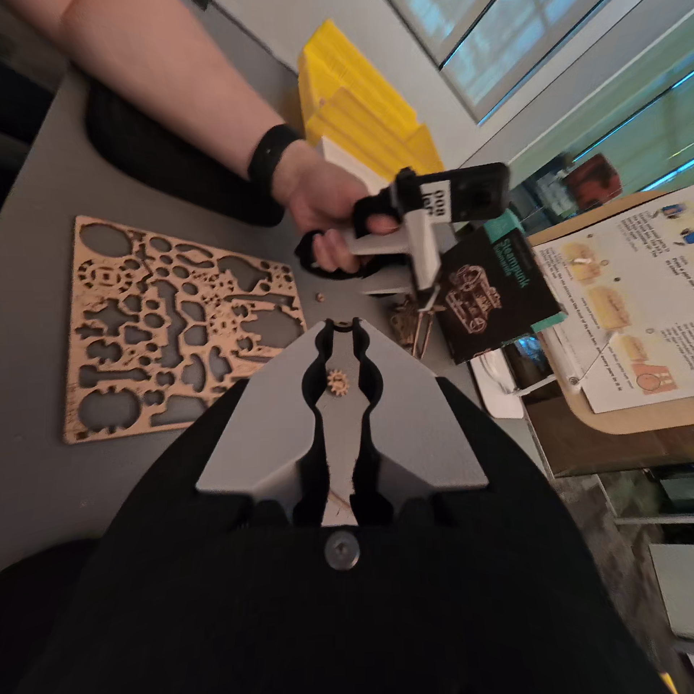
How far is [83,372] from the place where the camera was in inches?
7.13

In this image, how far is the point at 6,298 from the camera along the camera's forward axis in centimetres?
17.2

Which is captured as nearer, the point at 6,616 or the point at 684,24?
the point at 6,616

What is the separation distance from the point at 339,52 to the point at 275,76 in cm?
12.5

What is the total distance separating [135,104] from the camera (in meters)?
0.258

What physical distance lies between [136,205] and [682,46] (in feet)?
13.283

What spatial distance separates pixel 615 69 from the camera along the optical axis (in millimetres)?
2262

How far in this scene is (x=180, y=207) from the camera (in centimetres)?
27.6

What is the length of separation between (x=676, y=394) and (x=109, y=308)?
2.005 ft

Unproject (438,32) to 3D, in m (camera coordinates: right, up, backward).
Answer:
(0.711, 2.432, -2.250)

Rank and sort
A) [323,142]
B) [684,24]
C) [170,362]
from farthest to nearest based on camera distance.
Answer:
[684,24]
[323,142]
[170,362]

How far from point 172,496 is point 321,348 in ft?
0.222

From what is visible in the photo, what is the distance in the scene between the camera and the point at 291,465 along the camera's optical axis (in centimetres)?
6.8

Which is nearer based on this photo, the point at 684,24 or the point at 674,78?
the point at 684,24

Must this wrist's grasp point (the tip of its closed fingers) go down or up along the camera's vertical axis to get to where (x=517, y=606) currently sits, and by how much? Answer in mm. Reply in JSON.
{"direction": "down", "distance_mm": 52}

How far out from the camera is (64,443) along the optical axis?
16.3 cm

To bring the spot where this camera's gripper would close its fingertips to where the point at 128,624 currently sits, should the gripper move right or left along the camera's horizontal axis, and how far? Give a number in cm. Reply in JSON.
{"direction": "left", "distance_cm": 3.0}

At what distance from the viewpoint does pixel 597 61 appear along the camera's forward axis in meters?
2.359

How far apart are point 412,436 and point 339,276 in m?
0.242

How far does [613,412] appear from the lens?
39.2cm

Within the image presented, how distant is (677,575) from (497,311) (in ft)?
14.762

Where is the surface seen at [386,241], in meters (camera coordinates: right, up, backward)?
(0.028, 0.074, -0.204)

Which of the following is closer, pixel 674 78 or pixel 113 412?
pixel 113 412

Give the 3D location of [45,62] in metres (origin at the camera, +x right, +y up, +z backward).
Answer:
(-1.072, 1.011, -1.034)

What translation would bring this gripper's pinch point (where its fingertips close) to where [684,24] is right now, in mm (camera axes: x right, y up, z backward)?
(2499, 2372, -2002)

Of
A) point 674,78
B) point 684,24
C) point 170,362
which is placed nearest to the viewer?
point 170,362

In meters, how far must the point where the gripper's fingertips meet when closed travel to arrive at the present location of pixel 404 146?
0.482
